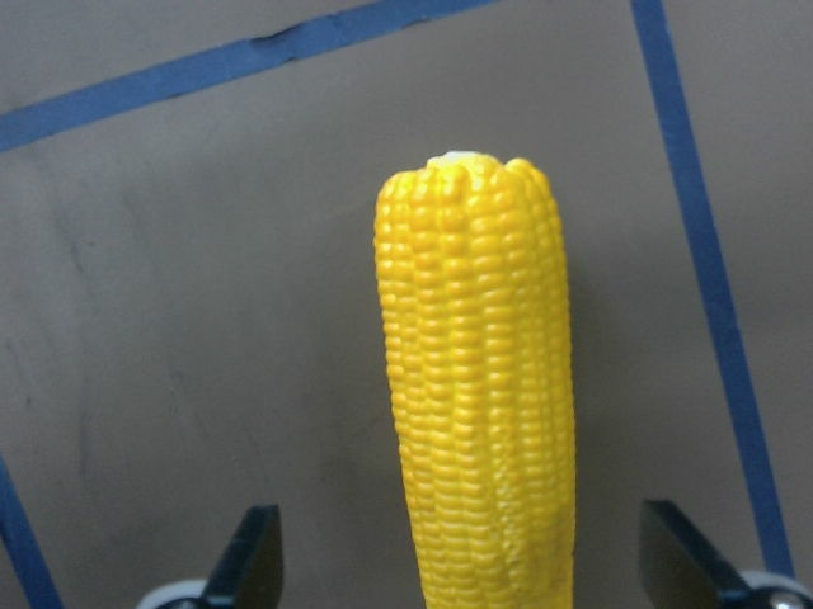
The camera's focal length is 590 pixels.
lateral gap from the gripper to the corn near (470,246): Right by 2 mm.
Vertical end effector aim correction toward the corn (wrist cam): Up.
